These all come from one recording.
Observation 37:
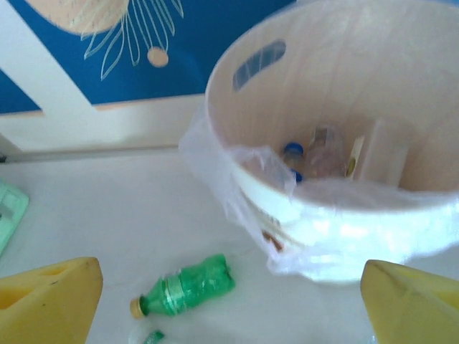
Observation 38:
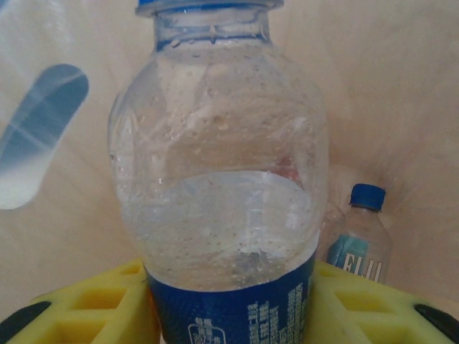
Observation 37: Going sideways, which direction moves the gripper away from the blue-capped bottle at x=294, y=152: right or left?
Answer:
left
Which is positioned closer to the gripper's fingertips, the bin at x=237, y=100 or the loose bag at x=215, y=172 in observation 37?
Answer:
the loose bag
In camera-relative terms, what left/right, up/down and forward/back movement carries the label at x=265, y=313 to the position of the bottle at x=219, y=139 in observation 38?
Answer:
left 10 millimetres; up 39 millimetres; forward 10 millimetres
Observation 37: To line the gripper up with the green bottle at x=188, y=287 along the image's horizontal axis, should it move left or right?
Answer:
left
